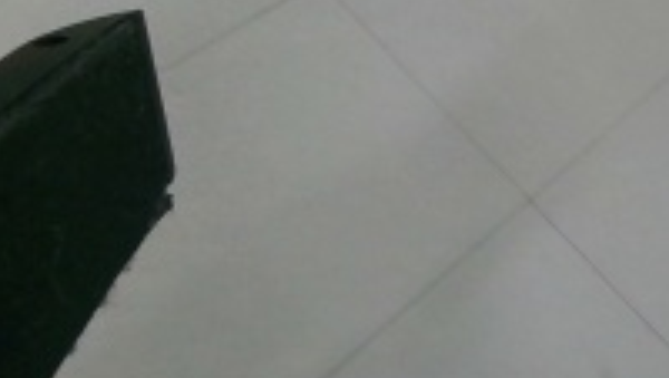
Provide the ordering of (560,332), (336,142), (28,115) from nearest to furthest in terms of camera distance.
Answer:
(28,115) → (560,332) → (336,142)

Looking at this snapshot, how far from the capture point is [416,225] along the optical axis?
192 millimetres

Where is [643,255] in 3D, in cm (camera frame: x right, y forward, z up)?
(8.3, 18.7, -1.9)

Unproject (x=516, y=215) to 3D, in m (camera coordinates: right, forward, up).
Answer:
(0.049, 0.192, -0.007)

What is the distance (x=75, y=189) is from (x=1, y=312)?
0.043 ft

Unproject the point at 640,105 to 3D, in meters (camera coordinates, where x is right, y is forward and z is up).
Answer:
(0.091, 0.204, 0.024)

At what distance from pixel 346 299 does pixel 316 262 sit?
12mm

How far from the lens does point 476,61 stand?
210 millimetres

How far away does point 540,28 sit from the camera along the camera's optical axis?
0.705ft

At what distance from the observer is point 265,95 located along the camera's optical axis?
0.206m

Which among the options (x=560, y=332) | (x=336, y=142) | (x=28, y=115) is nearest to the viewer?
(x=28, y=115)

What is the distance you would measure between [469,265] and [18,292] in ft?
0.431

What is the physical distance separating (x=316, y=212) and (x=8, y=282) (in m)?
0.125

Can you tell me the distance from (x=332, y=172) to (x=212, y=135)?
0.110 feet

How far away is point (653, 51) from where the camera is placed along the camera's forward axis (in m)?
0.211

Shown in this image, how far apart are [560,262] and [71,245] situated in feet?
0.455

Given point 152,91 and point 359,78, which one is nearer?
point 152,91

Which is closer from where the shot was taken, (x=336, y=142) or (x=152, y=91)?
(x=152, y=91)

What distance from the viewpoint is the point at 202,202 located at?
0.639 feet

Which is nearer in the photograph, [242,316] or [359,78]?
[242,316]

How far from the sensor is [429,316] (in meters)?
0.183

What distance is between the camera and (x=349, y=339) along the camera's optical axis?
18.1 centimetres

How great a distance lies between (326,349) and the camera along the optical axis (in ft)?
0.593
